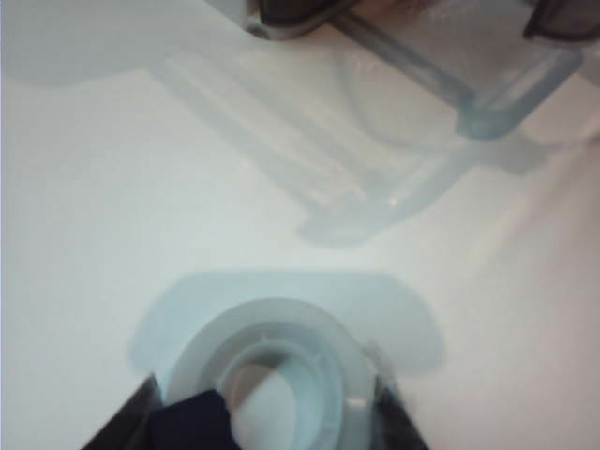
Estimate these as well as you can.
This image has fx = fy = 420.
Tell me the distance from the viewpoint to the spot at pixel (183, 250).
0.130 m.
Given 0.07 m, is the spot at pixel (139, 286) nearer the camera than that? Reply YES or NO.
NO.
